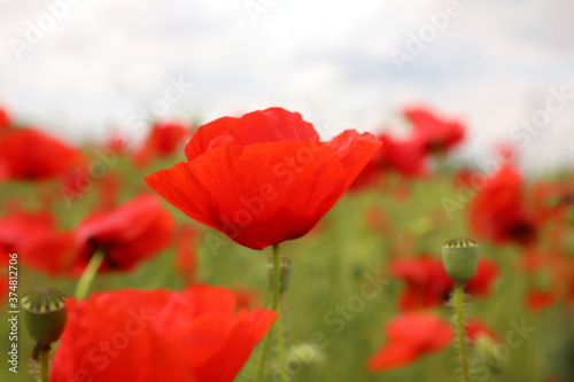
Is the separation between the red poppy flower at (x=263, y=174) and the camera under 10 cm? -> nope
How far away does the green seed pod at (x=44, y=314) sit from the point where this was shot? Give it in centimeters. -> Roughly 23.7 cm.
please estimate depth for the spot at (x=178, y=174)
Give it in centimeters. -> I'd estimate 25.7 cm.
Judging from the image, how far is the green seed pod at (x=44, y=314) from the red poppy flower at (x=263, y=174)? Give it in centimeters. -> It's about 7.2 cm.
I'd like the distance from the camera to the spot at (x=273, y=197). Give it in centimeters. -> Around 26.3 cm.
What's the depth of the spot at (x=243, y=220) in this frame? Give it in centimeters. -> Approximately 26.5 cm.
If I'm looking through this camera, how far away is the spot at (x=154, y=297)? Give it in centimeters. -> I'd say 25.4 cm.
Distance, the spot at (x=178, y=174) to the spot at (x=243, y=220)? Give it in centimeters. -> About 2.4 cm apart.
